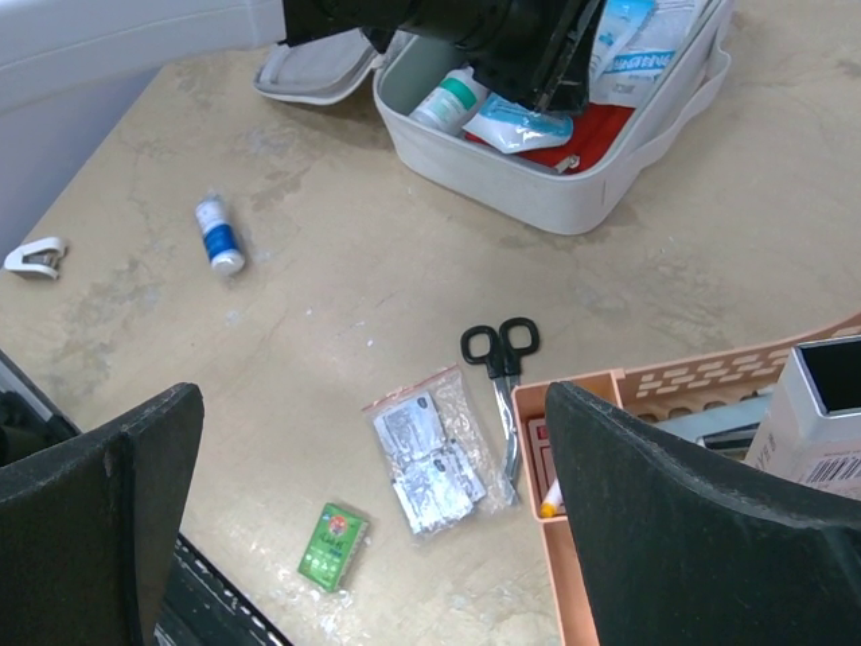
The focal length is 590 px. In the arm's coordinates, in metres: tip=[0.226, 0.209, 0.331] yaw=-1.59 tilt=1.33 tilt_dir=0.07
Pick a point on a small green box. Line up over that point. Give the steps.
Small green box: pixel (338, 532)
Going straight down, the gripper lands at: (518, 523)
Gap right in the picture ≈ -0.135 m
Gap up in the picture ≈ -0.005 m
Picture right, in the arm's axes = (cos(yaw), sin(yaw)) = (cos(-1.59), sin(-1.59)) = (-0.019, -1.000)
Picture up, in the arm's axes = (-sin(yaw), cos(yaw)) = (1.000, -0.019)
Move = gap right × picture right + gap up × picture up = -0.135 × (-0.019, -1.000) + (-0.005) × (1.000, -0.019) = (-0.002, 0.135) m
Target = tip + move = (0.226, 0.209) + (-0.002, 0.135) = (0.224, 0.344) m
Distance to move = √((-0.002)² + 0.135²) = 0.135 m
Lined up before the move (within 0.02 m)? 0.135 ≥ 0.02, so no
